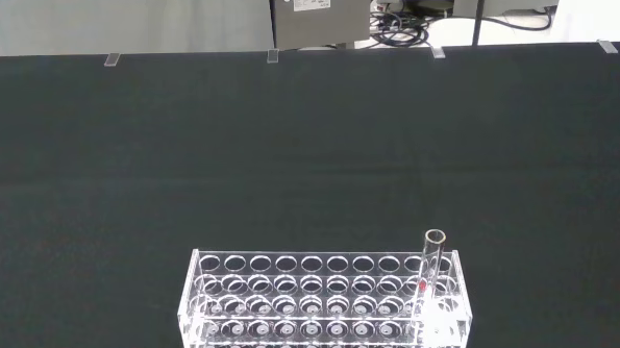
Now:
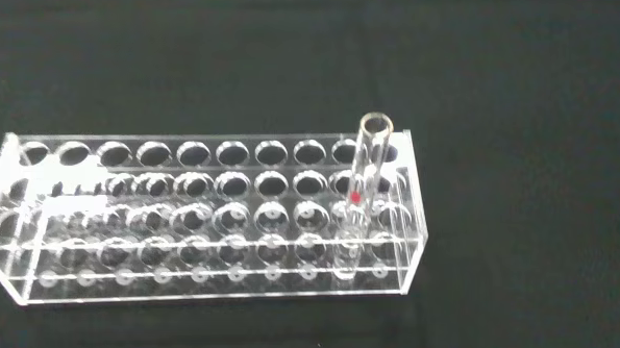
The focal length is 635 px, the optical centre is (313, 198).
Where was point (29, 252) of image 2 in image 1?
[204, 324]
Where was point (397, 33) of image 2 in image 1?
[447, 191]
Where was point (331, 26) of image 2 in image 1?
[398, 186]
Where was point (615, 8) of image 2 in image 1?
[613, 175]
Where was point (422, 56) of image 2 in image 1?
[466, 207]
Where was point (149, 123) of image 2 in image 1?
[271, 250]
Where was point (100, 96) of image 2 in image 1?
[237, 232]
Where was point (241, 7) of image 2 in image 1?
[333, 173]
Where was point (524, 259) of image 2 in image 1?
out of view
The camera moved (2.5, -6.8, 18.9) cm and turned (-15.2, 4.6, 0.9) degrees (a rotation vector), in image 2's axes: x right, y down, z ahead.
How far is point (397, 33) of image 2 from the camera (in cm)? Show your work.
In image 1: (447, 191)
Lens distortion: small
With the camera's turn undone = (447, 191) rotated by (15.2, -4.6, -0.9) degrees = (397, 17)
Parallax in y = 17 - 33 = -16 px
Pixels from centre = 17 - 198 = -181 px
Depth = (focal length * move down - pixels from centre * move ahead) / parallax = (635 * (-6.8) - (-181) * 18.9) / (-16) = (-4318 - (-3420.9)) / (-16) = -897.1 / (-16) = 56.1 cm
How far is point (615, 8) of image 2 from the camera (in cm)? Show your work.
In image 1: (613, 175)
Lens distortion: small
With the camera's turn undone = (613, 175) rotated by (15.2, -4.6, -0.9) degrees = (563, 0)
Parallax in x = 563 - 615 = -52 px
Pixels from centre = 563 - 313 = 250 px
Depth = (focal length * move right - pixels from centre * move ahead) / parallax = (635 * 2.5 - 250 * 18.9) / (-52) = (1587.5 - 4725) / (-52) = -3137.5 / (-52) = 60.3 cm
